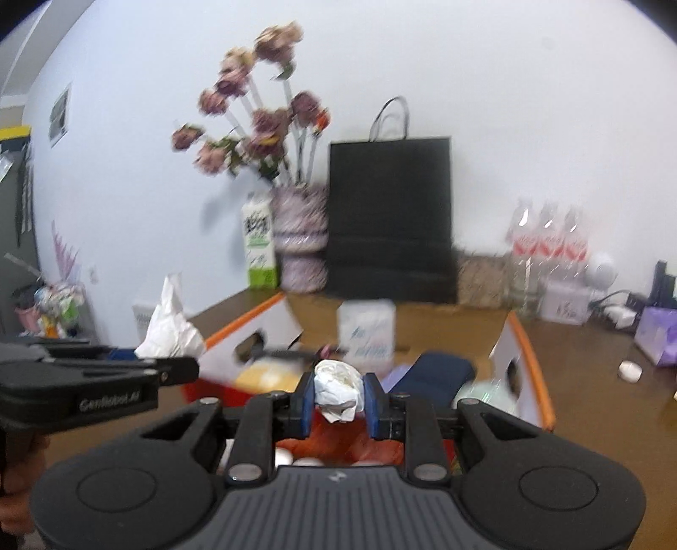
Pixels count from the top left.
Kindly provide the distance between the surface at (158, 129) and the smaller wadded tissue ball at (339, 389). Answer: 1.170 m.
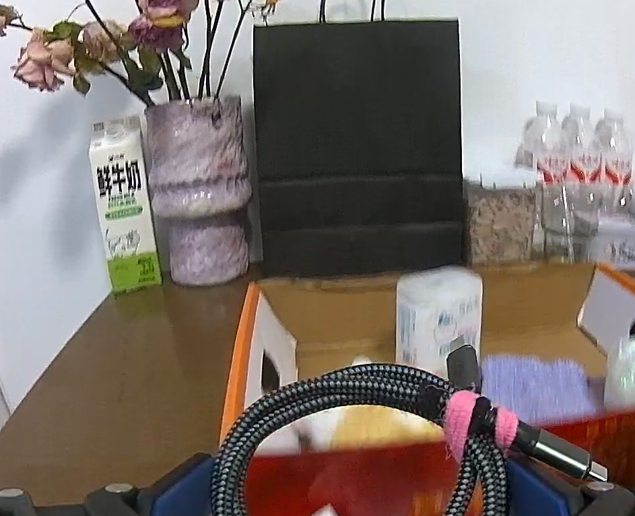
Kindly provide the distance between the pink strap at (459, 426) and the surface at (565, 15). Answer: 0.762 m.
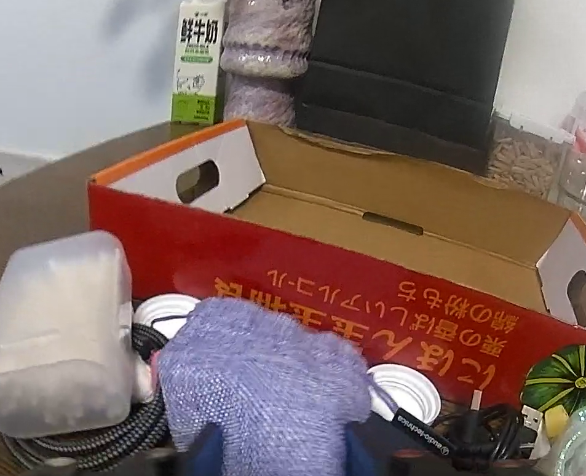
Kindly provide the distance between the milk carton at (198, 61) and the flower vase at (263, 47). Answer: 0.127 m.
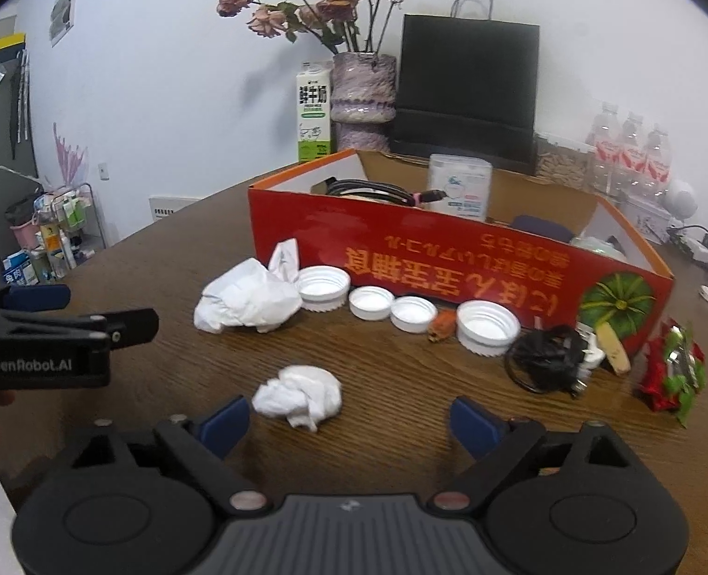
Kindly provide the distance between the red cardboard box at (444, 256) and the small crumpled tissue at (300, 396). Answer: 0.134 m.
